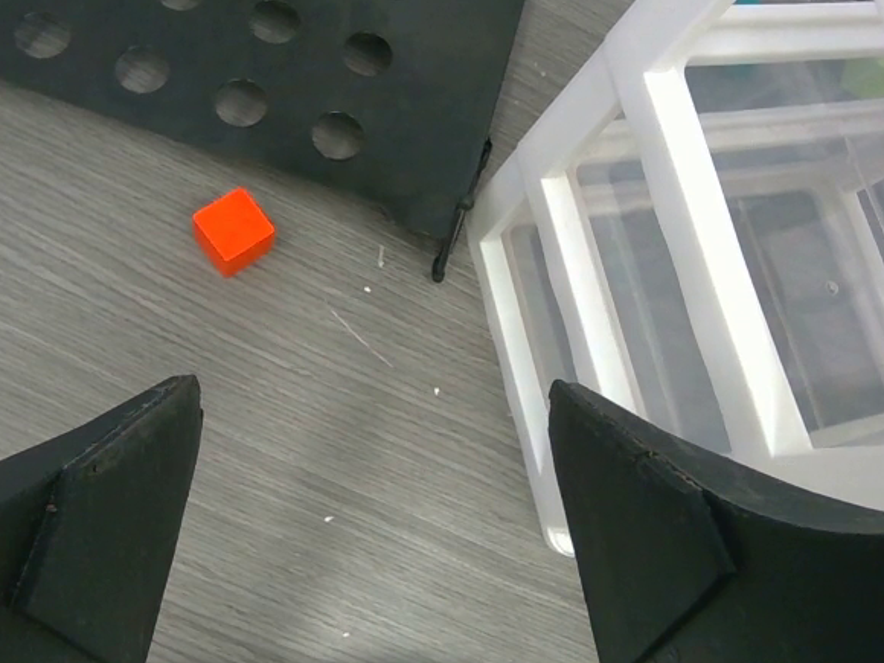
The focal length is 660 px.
The forward offset of the orange block located at x=233, y=226 from the gripper's fingertips along the approach axis is 122 millimetres.
Measured sideways from the fingers, the position of the orange block located at x=233, y=226 is 59 millimetres to the left.
